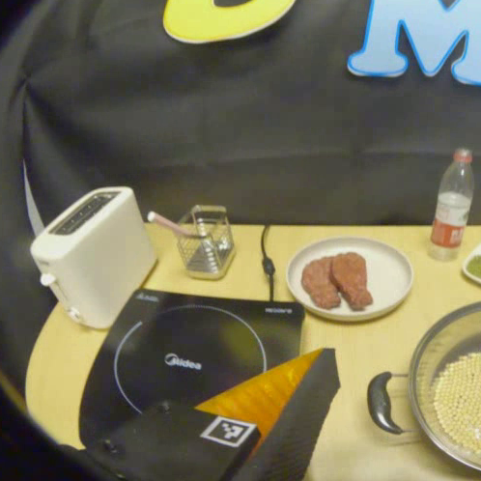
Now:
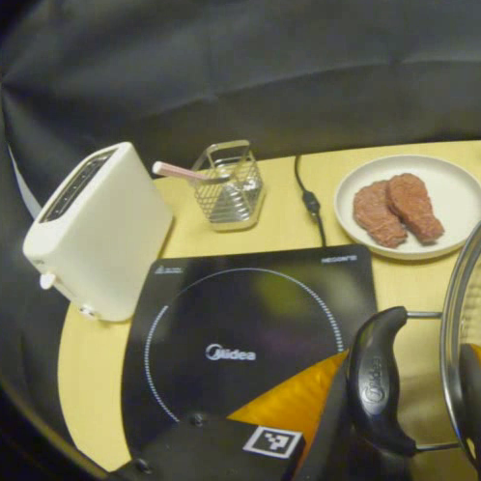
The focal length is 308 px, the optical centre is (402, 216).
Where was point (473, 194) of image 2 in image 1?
[404, 274]
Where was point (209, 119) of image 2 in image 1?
[197, 182]
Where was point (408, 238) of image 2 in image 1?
[341, 303]
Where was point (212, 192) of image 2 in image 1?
[192, 245]
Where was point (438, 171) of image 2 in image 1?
[379, 252]
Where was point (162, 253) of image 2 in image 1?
[144, 284]
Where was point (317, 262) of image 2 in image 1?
[262, 311]
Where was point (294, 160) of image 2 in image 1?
[262, 229]
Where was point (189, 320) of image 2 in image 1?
[157, 337]
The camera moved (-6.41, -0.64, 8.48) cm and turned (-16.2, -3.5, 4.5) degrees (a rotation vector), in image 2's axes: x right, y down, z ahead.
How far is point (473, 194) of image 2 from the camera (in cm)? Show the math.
Match in image 1: (404, 274)
Lens distortion: too large to triangulate
Depth ≈ 44.0 cm
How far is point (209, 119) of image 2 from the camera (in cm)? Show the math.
Match in image 1: (197, 182)
Lens distortion: too large to triangulate
Depth ≈ 44.5 cm
